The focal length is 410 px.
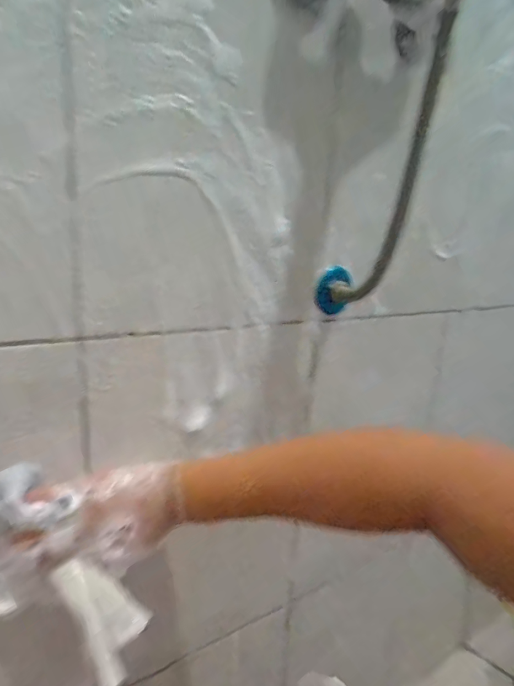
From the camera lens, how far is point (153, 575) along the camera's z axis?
0.49 m

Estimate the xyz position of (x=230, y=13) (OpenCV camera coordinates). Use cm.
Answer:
(-2.1, -26.9, 33.0)

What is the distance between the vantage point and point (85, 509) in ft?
1.10

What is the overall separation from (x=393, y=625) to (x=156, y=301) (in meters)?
0.86

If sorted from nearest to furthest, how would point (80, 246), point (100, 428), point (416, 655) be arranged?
1. point (80, 246)
2. point (100, 428)
3. point (416, 655)

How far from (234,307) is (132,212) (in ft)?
0.42

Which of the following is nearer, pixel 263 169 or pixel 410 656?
pixel 263 169

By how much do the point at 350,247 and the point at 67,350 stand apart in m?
0.31

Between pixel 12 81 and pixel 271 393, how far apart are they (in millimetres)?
342

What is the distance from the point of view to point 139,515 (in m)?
0.35

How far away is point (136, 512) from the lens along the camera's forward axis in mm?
347

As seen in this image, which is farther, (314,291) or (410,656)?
(410,656)

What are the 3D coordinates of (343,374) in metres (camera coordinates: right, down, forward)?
(0.104, 0.038, 0.492)

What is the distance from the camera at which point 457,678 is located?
777 mm

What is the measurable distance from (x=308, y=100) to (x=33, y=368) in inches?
13.70

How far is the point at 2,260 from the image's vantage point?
294 millimetres

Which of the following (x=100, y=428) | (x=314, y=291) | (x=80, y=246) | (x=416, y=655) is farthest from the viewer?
(x=416, y=655)

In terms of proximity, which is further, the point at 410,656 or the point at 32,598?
the point at 410,656

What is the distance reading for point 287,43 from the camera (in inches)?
14.42

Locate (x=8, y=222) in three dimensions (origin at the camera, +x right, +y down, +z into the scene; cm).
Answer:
(-17.7, -8.6, 29.0)

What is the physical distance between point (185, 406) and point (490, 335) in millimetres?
1010

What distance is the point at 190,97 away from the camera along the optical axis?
0.33m

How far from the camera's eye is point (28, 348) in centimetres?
31.7
